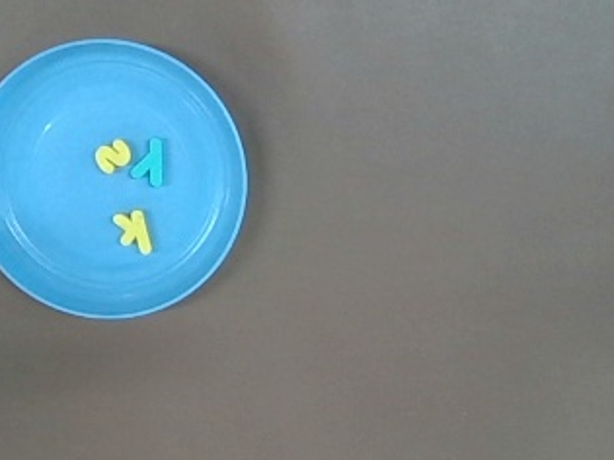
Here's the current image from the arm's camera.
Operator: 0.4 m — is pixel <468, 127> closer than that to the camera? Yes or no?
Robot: no
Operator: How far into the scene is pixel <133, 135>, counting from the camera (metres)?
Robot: 0.533
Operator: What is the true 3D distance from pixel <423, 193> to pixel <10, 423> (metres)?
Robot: 0.363
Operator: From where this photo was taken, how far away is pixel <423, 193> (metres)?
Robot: 0.571
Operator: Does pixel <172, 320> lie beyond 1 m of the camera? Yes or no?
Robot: no
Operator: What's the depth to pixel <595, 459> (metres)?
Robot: 0.629
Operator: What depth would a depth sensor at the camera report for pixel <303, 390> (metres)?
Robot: 0.590
